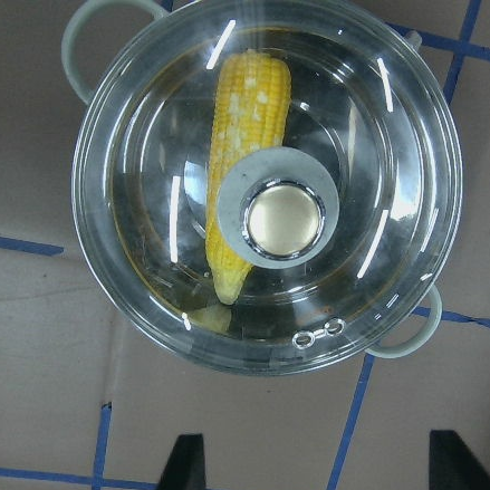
To center the gripper on the corn at 256,80, go left or right?

In this image, the corn at 256,80 sits on the gripper's left.

Along the approach direction, how far is the corn at 256,80 past the fingertips?

The gripper's remaining advance to be level with the corn at 256,80 is 192 mm.

